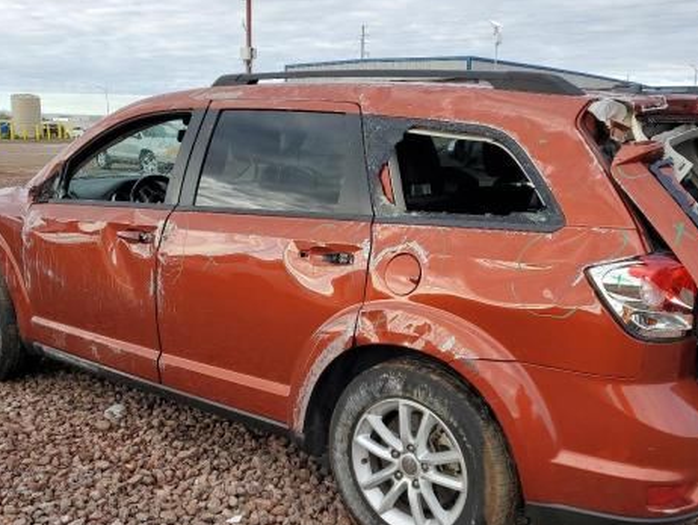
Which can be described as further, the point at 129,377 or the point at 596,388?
the point at 129,377

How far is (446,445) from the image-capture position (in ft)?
8.91

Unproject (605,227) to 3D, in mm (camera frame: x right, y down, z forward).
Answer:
(789, -107, 2387)

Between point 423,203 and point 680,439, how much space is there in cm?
118

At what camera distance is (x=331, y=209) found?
299 cm

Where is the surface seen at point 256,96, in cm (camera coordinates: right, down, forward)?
(-40, -72, 341)

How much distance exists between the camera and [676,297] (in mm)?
2297

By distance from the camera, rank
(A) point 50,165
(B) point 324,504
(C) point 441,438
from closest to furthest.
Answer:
(C) point 441,438, (B) point 324,504, (A) point 50,165

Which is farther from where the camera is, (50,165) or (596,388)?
(50,165)

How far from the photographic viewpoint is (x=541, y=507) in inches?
97.5

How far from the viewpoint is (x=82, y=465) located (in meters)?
3.56

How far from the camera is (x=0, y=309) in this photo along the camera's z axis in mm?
4406

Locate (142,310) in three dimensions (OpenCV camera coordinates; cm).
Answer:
(-95, 22, 357)

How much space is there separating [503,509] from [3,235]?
3.20m

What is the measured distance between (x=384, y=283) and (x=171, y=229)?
1.17 meters

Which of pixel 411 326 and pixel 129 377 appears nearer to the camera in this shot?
pixel 411 326

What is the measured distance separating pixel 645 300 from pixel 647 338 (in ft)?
0.37

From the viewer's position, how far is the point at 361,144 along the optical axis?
2.99 metres

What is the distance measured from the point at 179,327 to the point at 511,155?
166 centimetres

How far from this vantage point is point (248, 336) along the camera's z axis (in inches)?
125

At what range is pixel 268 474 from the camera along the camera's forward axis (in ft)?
11.5

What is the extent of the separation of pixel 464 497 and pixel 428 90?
1.47 m

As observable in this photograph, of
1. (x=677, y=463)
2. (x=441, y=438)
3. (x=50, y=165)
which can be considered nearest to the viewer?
(x=677, y=463)
